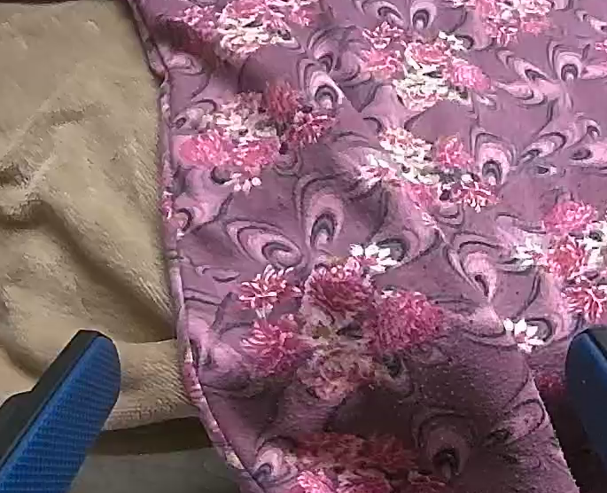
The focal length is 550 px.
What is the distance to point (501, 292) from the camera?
0.755 feet

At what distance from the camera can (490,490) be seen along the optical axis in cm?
19.5

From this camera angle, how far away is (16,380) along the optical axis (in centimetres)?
24.7

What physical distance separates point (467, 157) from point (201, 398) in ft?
0.579

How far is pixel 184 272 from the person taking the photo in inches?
9.92

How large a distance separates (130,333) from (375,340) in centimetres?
12.0

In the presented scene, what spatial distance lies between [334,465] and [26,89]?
297mm

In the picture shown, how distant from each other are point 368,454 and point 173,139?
18.8cm

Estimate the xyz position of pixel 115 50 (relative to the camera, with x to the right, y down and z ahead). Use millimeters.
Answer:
(-129, -128, 337)

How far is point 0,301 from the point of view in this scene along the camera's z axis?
263 millimetres

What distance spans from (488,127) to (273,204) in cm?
13.0

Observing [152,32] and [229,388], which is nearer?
[229,388]

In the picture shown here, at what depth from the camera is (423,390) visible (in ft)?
0.681

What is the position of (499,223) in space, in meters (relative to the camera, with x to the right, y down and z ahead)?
(0.094, -0.010, 0.252)

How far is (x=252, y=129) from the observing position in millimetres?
287

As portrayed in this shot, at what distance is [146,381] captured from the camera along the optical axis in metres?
0.237

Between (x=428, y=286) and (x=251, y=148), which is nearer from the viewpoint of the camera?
(x=428, y=286)

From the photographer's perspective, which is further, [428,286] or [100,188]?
[100,188]

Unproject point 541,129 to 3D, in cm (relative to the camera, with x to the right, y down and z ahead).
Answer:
(13.7, -6.6, 28.8)

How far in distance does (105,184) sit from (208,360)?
11.8 centimetres

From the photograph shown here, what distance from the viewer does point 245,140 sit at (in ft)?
0.935
